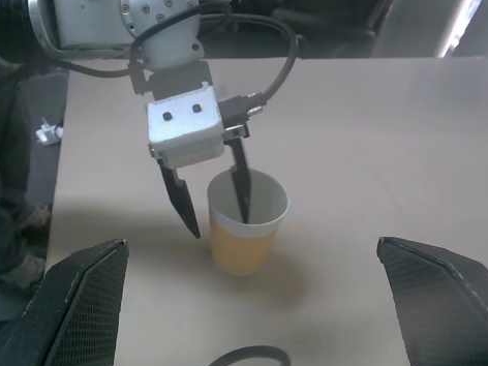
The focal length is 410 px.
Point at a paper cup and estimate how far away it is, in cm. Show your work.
Position in the image: (242, 245)
Edge pixels: (210, 223), (281, 220)
Size in pixels = sqrt((281 - 210)^2 + (223 - 220)^2) = 71 px
Real size: about 6.1 cm
Distance = focal length * real size / size in pixels = 410 * 6.1 / 71 = 35.2 cm
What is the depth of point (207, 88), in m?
0.28
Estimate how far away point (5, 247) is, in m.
0.99
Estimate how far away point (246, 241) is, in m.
0.34
